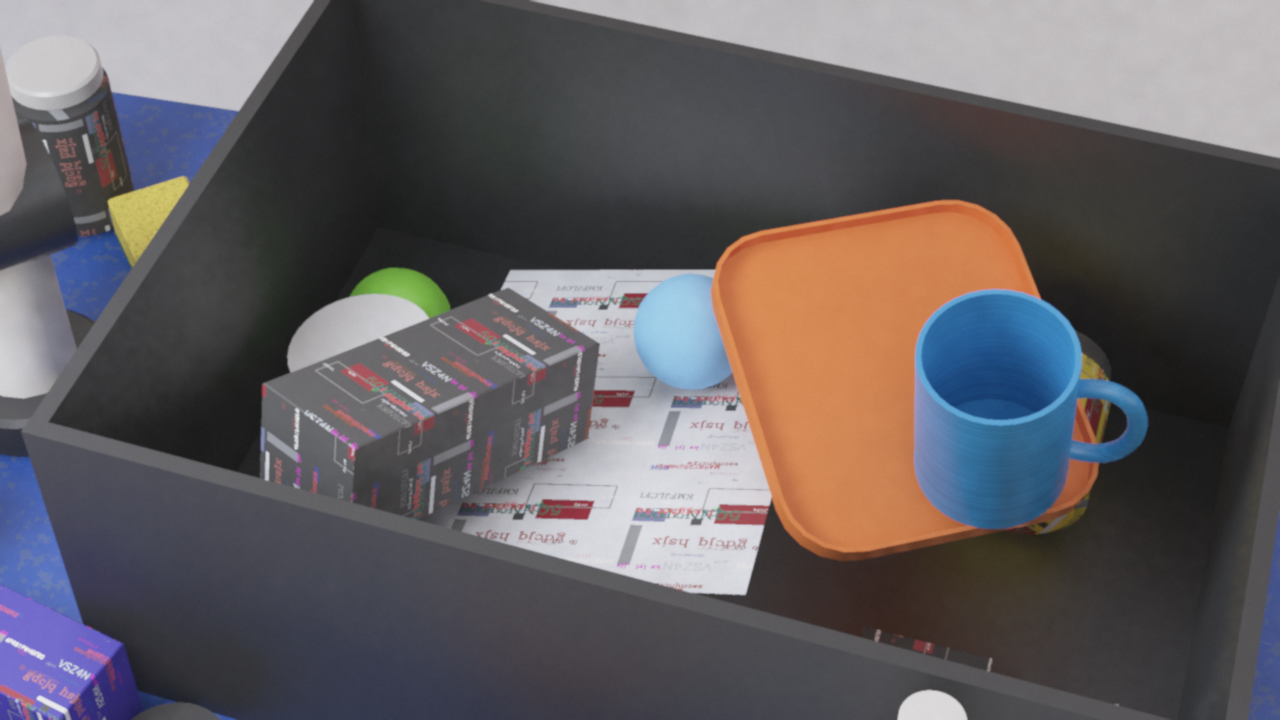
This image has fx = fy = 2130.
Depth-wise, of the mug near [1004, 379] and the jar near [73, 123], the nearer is the mug.
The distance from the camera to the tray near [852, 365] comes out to 119 cm.
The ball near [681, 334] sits 119 cm from the camera.
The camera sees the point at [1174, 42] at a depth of 273 cm.
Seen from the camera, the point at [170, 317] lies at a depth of 117 cm.
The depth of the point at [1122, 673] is 122 cm.
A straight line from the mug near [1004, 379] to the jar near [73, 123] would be 63 cm long.
